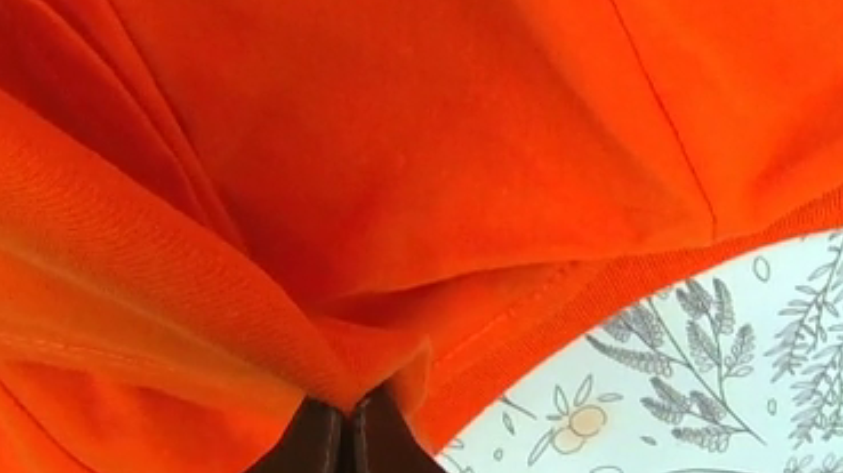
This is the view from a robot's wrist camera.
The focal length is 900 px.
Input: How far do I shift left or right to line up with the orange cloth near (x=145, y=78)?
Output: Relative to the jaws, the side-to-side position of the orange cloth is 1.6 inches left.
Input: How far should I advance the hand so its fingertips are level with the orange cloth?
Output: For the fingertips to be even with the orange cloth, the arm must advance 2.5 inches.
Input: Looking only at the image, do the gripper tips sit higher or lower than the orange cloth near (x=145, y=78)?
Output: In the image, the gripper tips appear lower than the orange cloth near (x=145, y=78).
